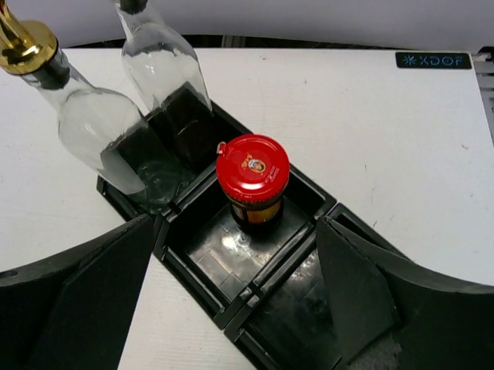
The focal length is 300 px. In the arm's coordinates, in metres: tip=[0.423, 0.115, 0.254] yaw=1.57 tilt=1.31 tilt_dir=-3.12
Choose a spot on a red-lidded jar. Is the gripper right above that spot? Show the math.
Red-lidded jar: pixel (252, 165)
Spot straight below the gripper: (255, 273)
Gap right in the image ~ 0.002 m
Gap up in the image ~ 0.084 m
Image right, in the arm's axes = (cos(yaw), sin(yaw)) = (cos(1.57), sin(1.57)) = (0.001, 1.000)
Image up, in the arm's axes = (-sin(yaw), cos(yaw)) = (-1.000, 0.001)
Move = gap right * image right + gap up * image up = 0.002 * (0.001, 1.000) + 0.084 * (-1.000, 0.001) = (-0.084, 0.002) m
Target = tip + move = (0.423, 0.115) + (-0.084, 0.002) = (0.339, 0.117) m
Distance to move = sqrt((-0.084)**2 + 0.002**2) = 0.084 m
Lined up (within 0.02 m)? 0.084 >= 0.02, so no
